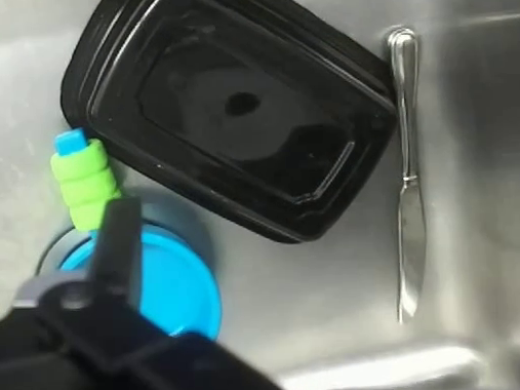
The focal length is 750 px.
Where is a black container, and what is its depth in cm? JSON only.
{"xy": [232, 96], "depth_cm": 46.6}
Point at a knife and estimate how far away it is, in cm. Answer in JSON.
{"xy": [404, 52], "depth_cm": 51.4}
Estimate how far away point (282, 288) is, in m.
0.57
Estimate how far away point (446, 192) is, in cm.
54.6
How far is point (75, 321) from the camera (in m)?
0.11
